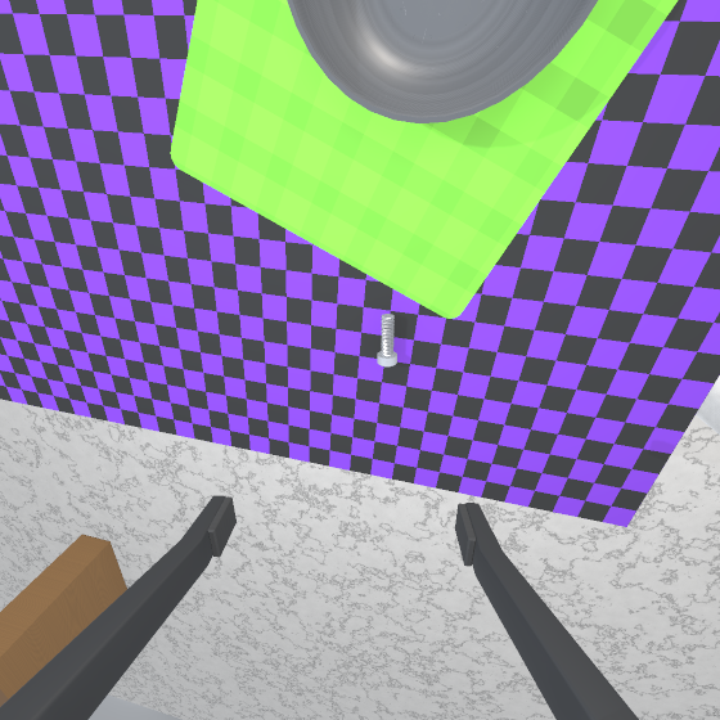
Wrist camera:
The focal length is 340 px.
(1) the depth at the bolt at pixel (387, 341) in cm? Leave out the unit.
Solution: 30.8
(2) What's the camera's distance to the spot at (79, 449) in cm? Leave out the unit.
Solution: 174.6
(3) Is it the case that the spot at (295, 621) lies farther from the camera than the spot at (679, 242)? True or false?
Solution: true
(4) Please report the distance between the lens and the spot at (118, 76). In cm, please. Leave out the unit.
Solution: 27.4
(5) Estimate, in the real 3D scene, the distance from the bolt at pixel (387, 341) to the spot at (79, 449). In cm, please. Leave out the unit.
Solution: 210.1
(6) In this image, is the spot at (409, 313) over 60 centimeters away from the camera? True or false?
Solution: false
(7) Find the distance between the spot at (365, 369) and the camera. In cm, please. Leave out the unit.
Solution: 34.1
(8) What's the depth of the spot at (53, 179) in this frame in cm? Leave out the unit.
Solution: 32.1
